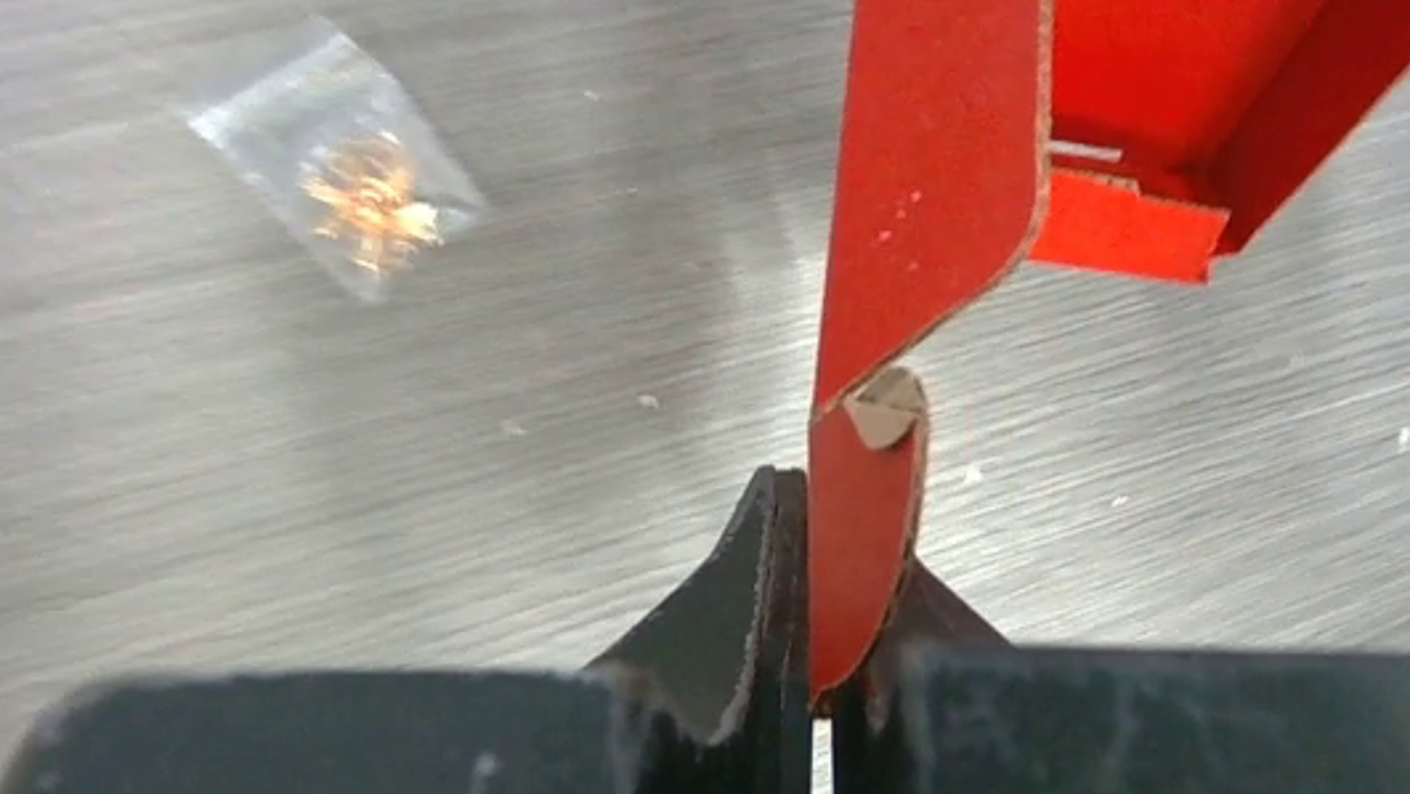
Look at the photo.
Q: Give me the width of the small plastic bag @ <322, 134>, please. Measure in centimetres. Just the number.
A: 4.1
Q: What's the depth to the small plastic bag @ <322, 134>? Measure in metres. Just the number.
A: 0.241
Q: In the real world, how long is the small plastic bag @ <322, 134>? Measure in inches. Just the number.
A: 2.3
